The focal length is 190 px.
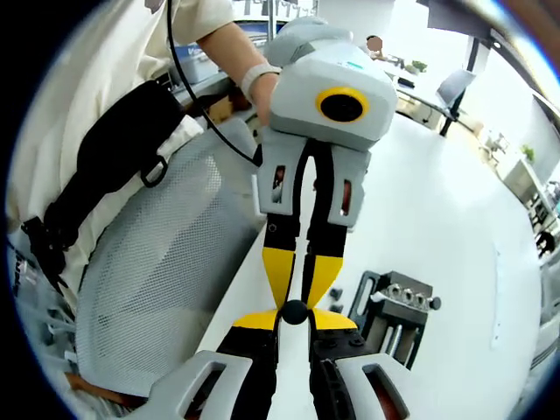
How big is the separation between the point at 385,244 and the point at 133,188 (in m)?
0.367

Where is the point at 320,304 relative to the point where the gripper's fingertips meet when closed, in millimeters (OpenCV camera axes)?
(41, 52, 111)

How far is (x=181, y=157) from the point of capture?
0.198 meters

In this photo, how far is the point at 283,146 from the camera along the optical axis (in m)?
0.120

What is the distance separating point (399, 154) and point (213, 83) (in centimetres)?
131.3

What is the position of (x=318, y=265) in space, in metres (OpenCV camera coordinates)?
(0.021, 0.030, 0.124)

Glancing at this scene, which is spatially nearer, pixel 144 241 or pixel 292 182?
pixel 292 182

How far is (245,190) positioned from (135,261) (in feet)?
0.651

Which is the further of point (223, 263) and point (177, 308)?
point (223, 263)

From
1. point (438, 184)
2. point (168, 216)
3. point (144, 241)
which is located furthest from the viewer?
point (438, 184)

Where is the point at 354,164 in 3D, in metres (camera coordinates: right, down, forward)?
(0.049, -0.043, 0.126)

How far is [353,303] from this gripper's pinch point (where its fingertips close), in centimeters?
15.1

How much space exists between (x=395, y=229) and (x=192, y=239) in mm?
333

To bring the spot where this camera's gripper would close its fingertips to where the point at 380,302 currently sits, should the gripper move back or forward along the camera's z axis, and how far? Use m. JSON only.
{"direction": "forward", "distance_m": 0.079}

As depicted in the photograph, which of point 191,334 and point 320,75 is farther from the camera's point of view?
point 191,334

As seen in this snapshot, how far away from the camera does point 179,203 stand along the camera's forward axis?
8.36 inches

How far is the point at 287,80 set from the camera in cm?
7.7

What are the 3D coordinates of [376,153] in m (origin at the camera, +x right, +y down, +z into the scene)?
(0.218, -0.169, 0.400)

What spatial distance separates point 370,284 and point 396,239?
99 mm

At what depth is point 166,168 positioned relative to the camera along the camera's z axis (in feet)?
0.570

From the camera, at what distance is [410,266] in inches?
10.18

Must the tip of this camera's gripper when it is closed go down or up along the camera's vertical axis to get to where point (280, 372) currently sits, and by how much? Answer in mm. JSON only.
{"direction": "down", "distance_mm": 139}

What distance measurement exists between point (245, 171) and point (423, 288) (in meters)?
0.320

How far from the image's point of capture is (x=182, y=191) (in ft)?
0.696

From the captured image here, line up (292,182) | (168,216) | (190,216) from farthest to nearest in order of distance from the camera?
(190,216)
(168,216)
(292,182)

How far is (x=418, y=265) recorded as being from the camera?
25.8 centimetres

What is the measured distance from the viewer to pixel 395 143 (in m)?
0.431
